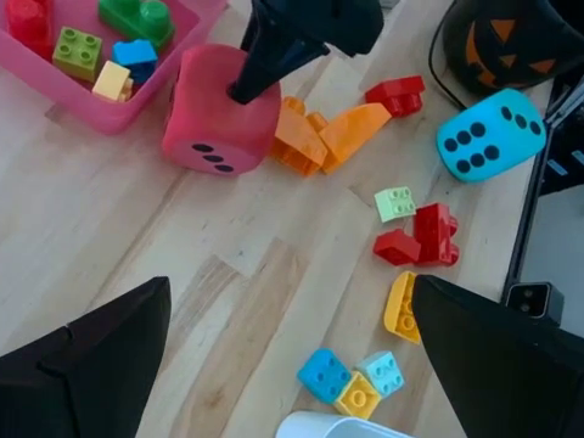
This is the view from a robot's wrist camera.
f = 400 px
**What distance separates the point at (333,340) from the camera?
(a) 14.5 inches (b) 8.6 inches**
a

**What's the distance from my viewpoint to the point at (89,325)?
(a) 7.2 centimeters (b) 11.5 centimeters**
a

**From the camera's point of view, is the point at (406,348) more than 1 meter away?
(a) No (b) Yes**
a

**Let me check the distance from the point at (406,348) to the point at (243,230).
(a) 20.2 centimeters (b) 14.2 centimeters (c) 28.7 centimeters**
a

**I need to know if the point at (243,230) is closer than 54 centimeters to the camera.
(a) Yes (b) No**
a

